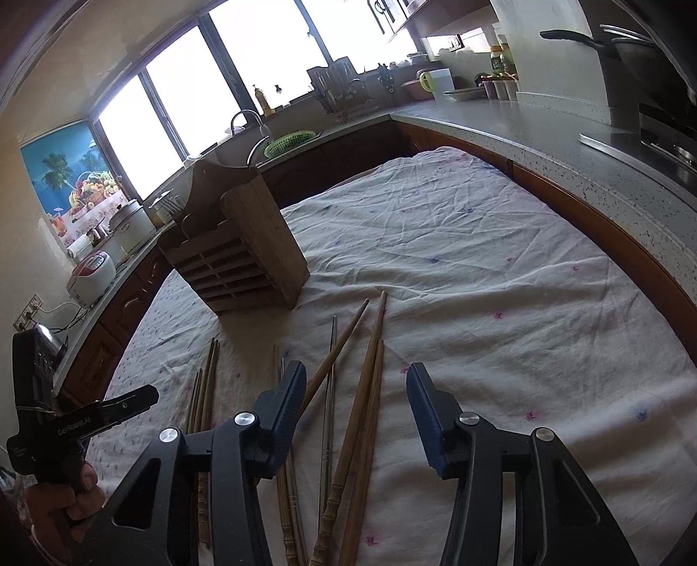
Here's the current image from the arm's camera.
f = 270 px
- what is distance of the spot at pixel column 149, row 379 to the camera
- Around 28 centimetres
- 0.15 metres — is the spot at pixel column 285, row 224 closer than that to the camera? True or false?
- False
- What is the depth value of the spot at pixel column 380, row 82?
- Around 112 centimetres
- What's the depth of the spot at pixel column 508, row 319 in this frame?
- Around 16 centimetres
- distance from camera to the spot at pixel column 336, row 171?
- Around 112 centimetres
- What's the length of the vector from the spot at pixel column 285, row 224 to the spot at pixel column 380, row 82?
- Around 142 centimetres
